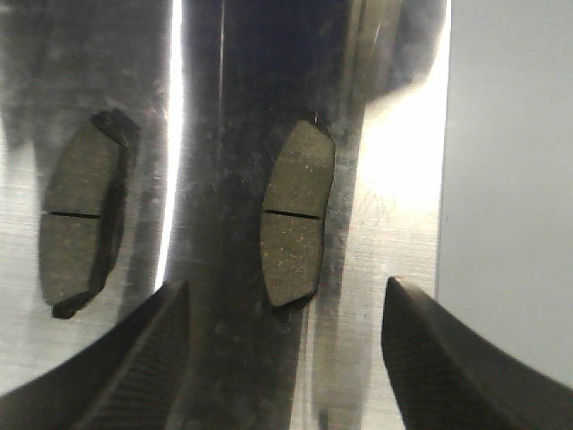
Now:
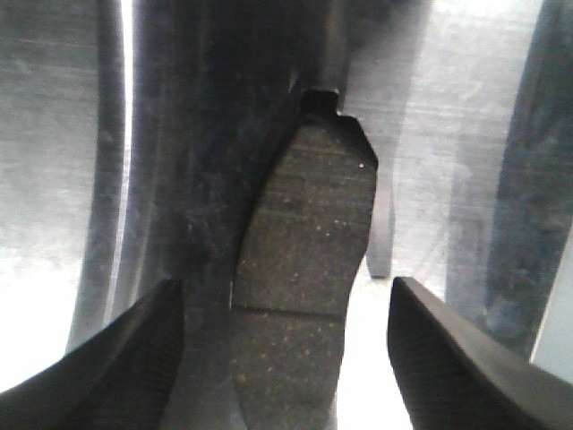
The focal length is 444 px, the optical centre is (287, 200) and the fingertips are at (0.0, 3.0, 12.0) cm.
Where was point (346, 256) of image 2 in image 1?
[321, 182]
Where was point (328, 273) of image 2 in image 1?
[312, 191]
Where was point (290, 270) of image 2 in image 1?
[292, 189]
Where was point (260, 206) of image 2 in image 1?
[279, 156]
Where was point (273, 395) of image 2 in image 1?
[283, 267]
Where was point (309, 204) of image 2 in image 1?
[302, 155]
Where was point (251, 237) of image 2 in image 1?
[274, 172]
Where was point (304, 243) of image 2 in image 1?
[300, 174]
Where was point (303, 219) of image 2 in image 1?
[299, 162]
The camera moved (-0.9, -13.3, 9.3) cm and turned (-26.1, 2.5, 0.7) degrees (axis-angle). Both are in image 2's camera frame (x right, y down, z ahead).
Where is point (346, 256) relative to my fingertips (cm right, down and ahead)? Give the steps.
In image 1: (321, 182)
Lens distortion: small
Corrected for the turn = (321, 182) rotated by (26.1, -2.5, -0.7) degrees = (303, -40)
Disparity in y = -40 - 256 = -296 px
Pixels from centre = -40 - 200 = -240 px
Depth = (focal length · move down - pixels from centre · move ahead) / disparity = (444 · (-13.3) - (-240) · 9.3) / (-296) = (-5905.2 - (-2232)) / (-296) = -3673.2 / (-296) = 12.4 cm
Right of the camera = (x - centre x) · depth / focal length = (346 - 287) · 12.4 / 444 = 1.6 cm
Down from the camera = (y - centre y) · depth / focal length = (256 - 200) · 12.4 / 444 = 1.6 cm
Offset = (right, down, depth) - fingertips = (1.6, 1.6, 12.4) - (0.0, 3.0, 12.0) = (1.6, -1.4, 0.4) cm
Between the fingers? maybe
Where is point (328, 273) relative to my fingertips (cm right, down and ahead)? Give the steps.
In image 1: (312, 191)
Lens distortion: small
Corrected for the turn = (312, 191) rotated by (26.1, -2.5, -0.7) degrees = (293, -29)
Disparity in y = -29 - 273 = -302 px
Pixels from centre = -29 - 200 = -229 px
Depth = (focal length · move down - pixels from centre · move ahead) / disparity = (444 · (-13.3) - (-229) · 9.3) / (-302) = (-5905.2 - (-2129.7)) / (-302) = -3775.5 / (-302) = 12.5 cm
Right of the camera = (x - centre x) · depth / focal length = (328 - 287) · 12.5 / 444 = 1.2 cm
Down from the camera = (y - centre y) · depth / focal length = (273 - 200) · 12.5 / 444 = 2.1 cm
Offset = (right, down, depth) - fingertips = (1.2, 2.1, 12.5) - (0.0, 3.0, 12.0) = (1.2, -0.9, 0.5) cm
Between the fingers? maybe
